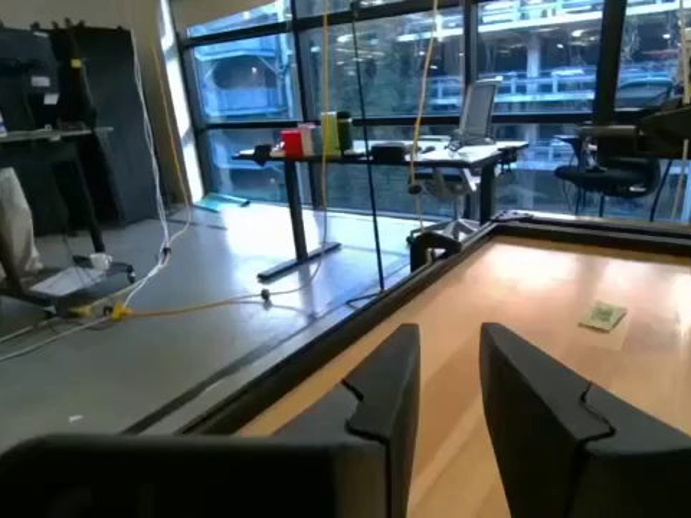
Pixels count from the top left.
Of the spot at pixel 298,150 and the spot at pixel 72,76, the one nearer the lens is the spot at pixel 298,150.
From the camera's viewpoint, the farther of the spot at pixel 161,343 and the spot at pixel 125,134 is the spot at pixel 125,134.
The spot at pixel 281,65 appears at a camera distance of four hundred twelve centimetres.
The distance from the camera to the spot at pixel 225,58 minus the distance to the spot at pixel 629,230 comes out to three hundred seventy-one centimetres.
